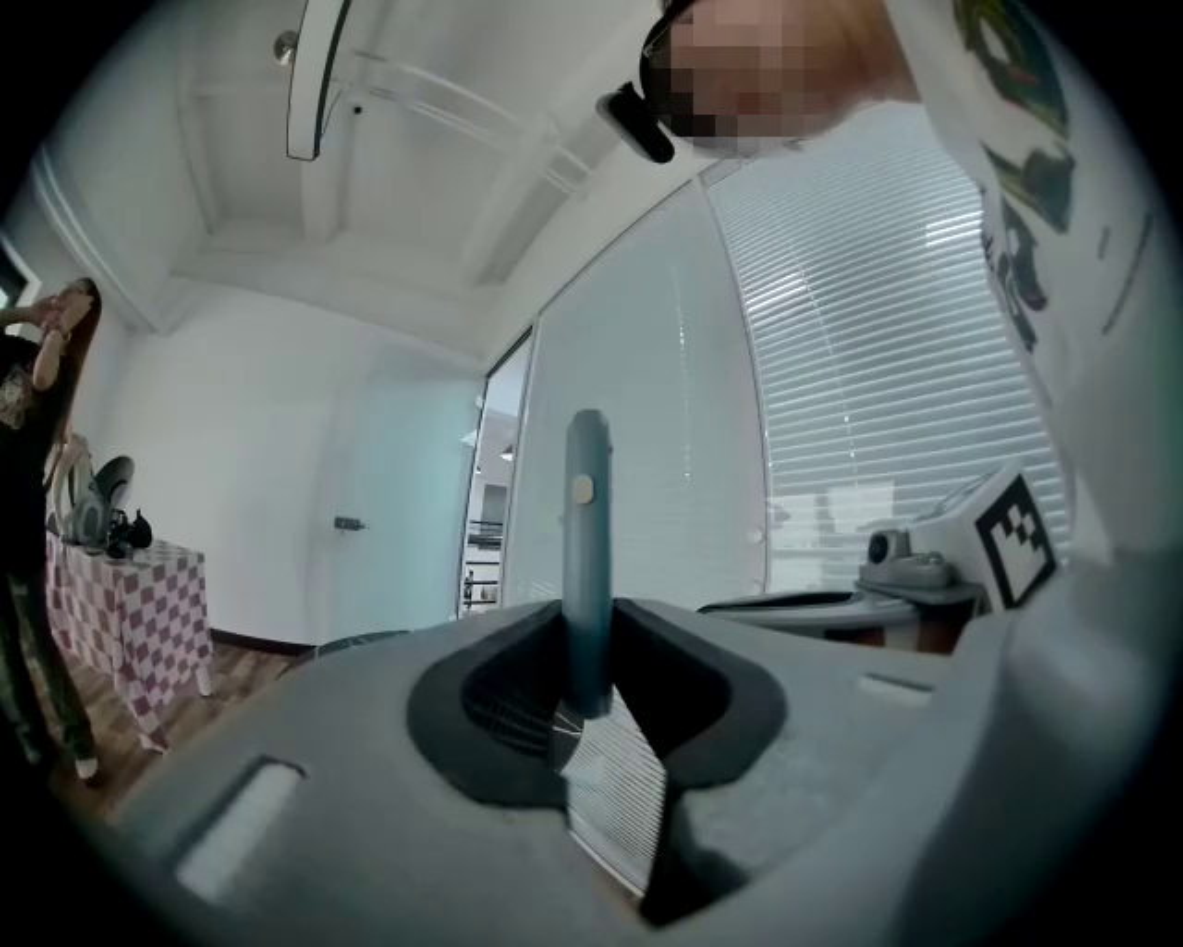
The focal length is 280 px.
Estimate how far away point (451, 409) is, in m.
2.105
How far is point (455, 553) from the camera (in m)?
1.986
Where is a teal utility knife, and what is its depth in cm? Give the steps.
Position in the image: (586, 539)
Edges: (562, 563), (610, 563)
Size in the image = 610 - 562 = 48 px
Physical size ≈ 1.7 cm
Depth = focal length · physical size / size in the image = 280 · 1.7 / 48 = 9.9 cm
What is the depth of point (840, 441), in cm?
39.9
